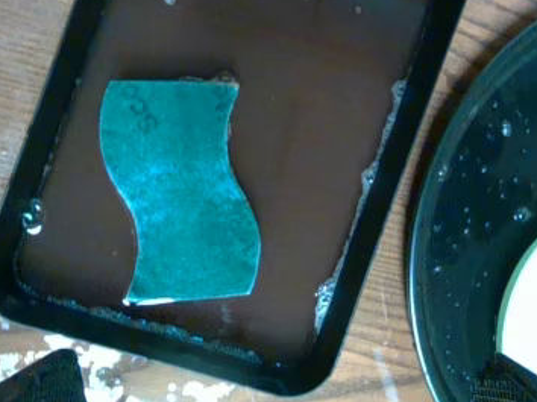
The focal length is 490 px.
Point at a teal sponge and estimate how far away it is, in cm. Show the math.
Location: (178, 188)
Endpoints: (163, 80), (196, 301)
Span in pixels = √((196 − 163)² + (301 − 80)²) = 223 px
True span ≈ 12.6 cm
Distance = focal length × true span / span in pixels = 490 × 12.6 / 223 = 27.7 cm
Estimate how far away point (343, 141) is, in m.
0.294
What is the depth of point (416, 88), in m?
0.289
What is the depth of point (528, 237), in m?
0.323
